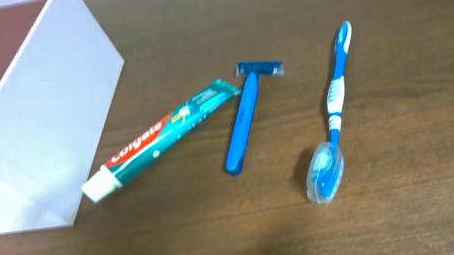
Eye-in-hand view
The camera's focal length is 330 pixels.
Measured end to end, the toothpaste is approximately 0.144 metres.
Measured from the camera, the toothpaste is 0.247 metres away.
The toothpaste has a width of 0.023 metres.
